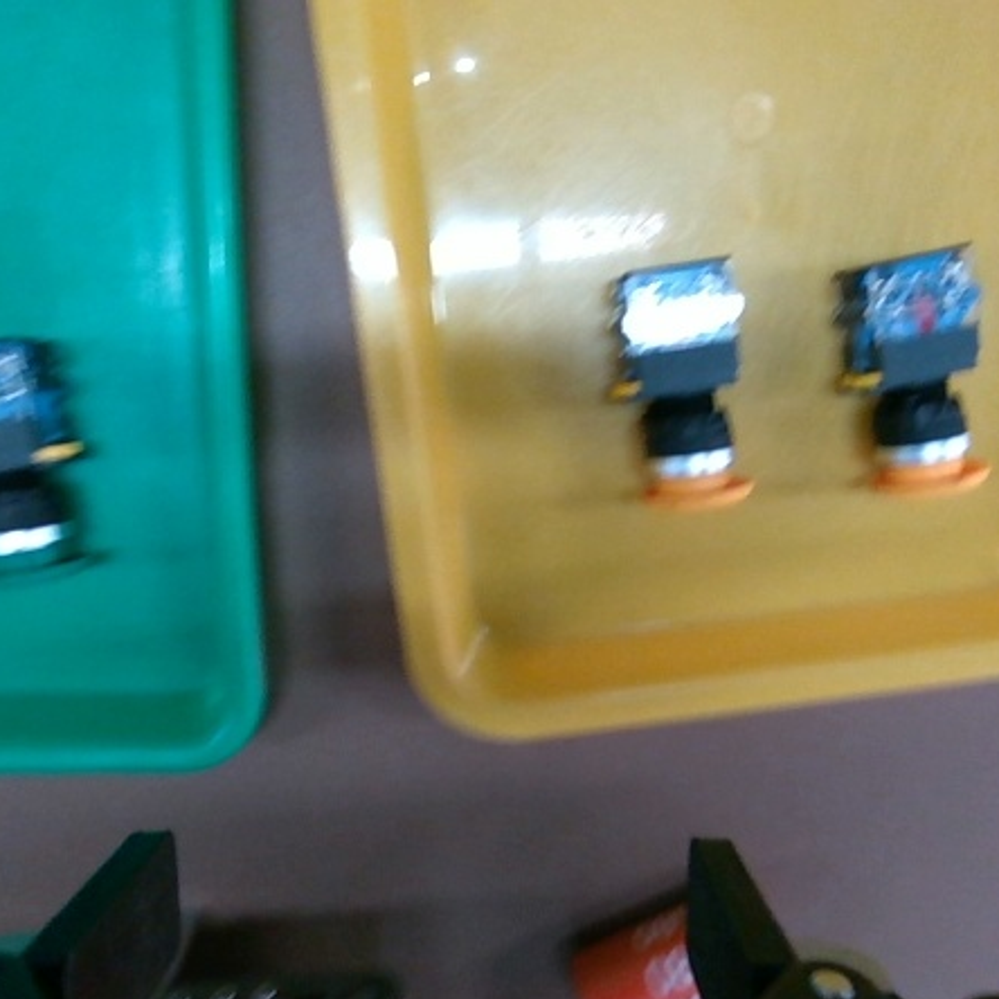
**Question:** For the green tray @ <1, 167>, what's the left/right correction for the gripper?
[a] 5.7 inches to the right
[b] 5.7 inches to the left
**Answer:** b

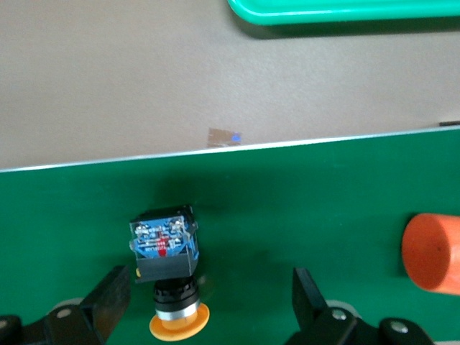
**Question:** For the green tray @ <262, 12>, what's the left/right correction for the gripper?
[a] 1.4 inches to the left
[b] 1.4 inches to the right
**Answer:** b

